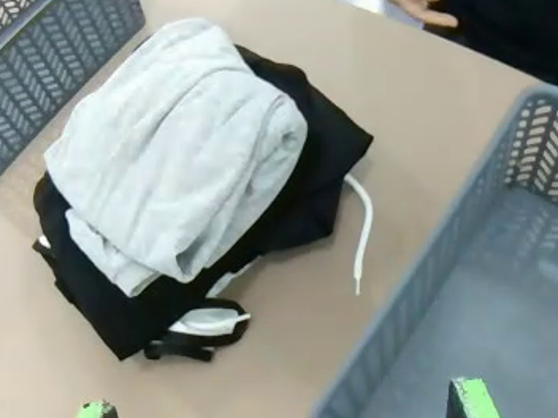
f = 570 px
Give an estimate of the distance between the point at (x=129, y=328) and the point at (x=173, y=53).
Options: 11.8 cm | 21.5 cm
21.5 cm
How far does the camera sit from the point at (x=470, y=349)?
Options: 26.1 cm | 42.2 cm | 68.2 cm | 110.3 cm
42.2 cm
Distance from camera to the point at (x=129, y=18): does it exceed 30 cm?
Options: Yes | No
Yes
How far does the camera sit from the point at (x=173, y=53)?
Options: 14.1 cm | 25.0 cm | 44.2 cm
44.2 cm
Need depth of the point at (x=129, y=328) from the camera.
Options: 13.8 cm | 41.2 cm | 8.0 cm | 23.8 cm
41.2 cm
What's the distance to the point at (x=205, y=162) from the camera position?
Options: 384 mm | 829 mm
384 mm
